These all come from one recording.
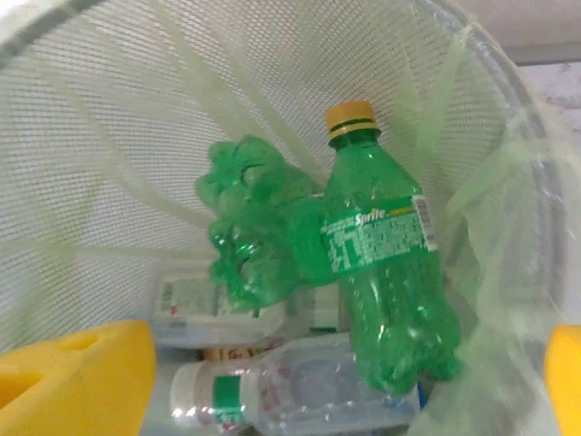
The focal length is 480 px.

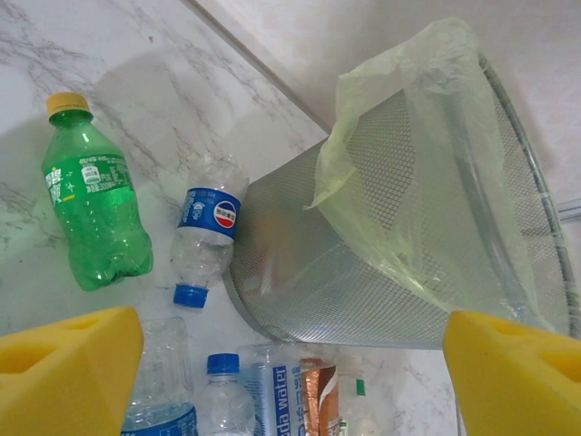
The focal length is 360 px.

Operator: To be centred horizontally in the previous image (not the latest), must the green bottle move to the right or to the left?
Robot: Left
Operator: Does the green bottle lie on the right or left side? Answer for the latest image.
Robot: Left
